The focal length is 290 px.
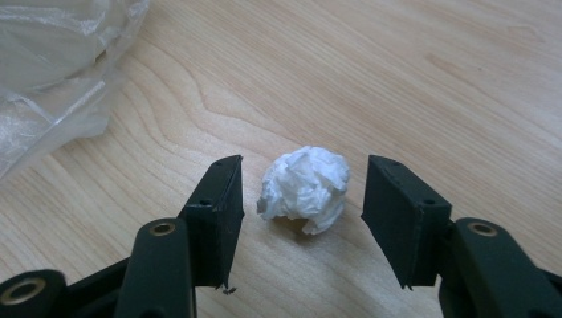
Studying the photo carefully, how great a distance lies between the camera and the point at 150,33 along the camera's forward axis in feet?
0.57

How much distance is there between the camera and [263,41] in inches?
6.79

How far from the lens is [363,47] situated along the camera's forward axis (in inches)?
6.78

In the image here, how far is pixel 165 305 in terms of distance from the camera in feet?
0.15

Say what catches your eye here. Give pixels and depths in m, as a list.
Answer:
- crumpled paper ball (305,190): 0.093 m

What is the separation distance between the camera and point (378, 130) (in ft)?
0.48

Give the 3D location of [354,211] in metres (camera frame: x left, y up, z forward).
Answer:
(-0.033, -0.023, 0.128)

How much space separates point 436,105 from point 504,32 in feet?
0.27

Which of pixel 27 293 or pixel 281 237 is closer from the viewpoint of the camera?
pixel 27 293

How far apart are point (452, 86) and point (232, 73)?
12.3 centimetres

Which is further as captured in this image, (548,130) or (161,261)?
(548,130)

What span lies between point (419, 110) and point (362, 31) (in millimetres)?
64

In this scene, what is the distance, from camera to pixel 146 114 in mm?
148

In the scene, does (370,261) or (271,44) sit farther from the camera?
(271,44)

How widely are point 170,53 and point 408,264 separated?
0.16 meters

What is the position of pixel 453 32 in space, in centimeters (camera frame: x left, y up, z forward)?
(-10.9, 8.0, 18.0)

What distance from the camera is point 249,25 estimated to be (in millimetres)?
178

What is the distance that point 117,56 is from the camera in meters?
0.16
